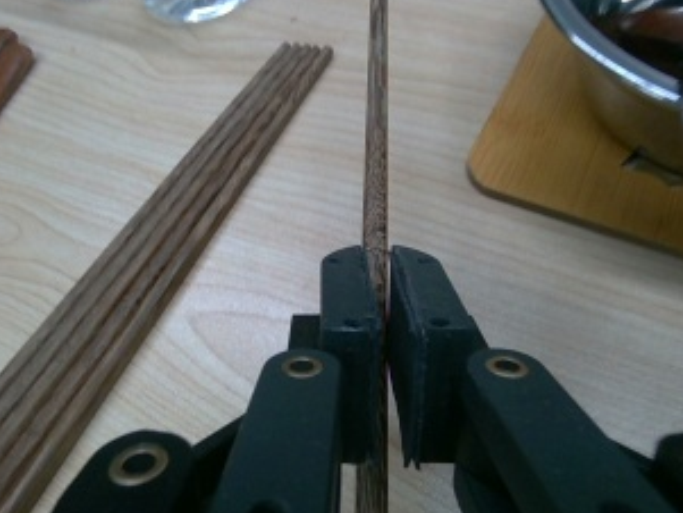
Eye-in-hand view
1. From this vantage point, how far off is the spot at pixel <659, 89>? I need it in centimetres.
~11.2 centimetres
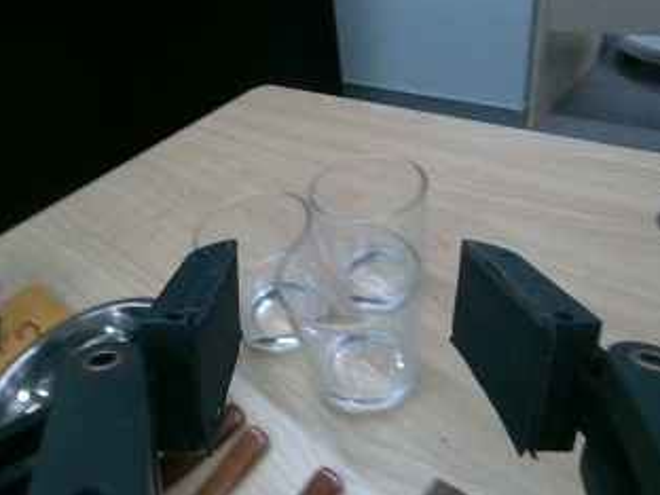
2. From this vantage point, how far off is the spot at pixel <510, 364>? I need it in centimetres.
~8.0 centimetres
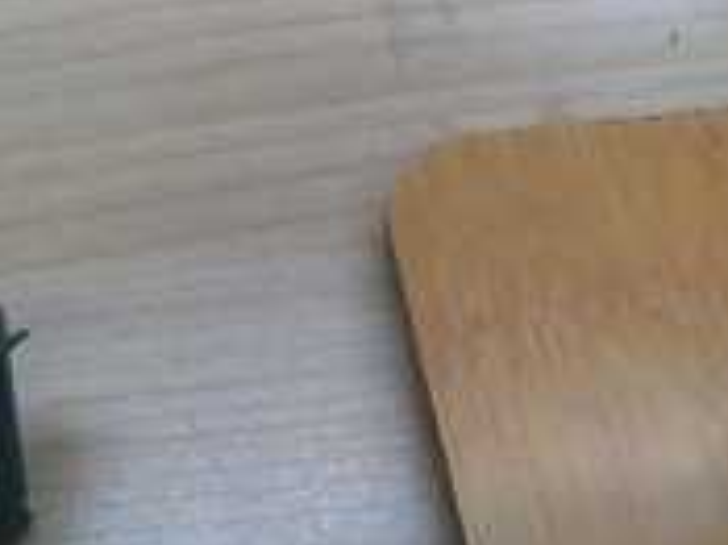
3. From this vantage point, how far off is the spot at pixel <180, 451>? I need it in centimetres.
~10.3 centimetres
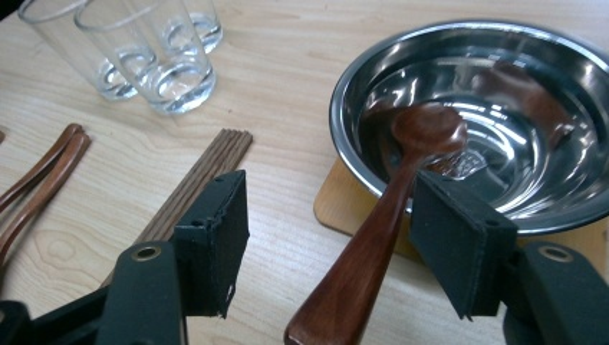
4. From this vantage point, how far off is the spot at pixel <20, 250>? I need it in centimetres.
~21.7 centimetres
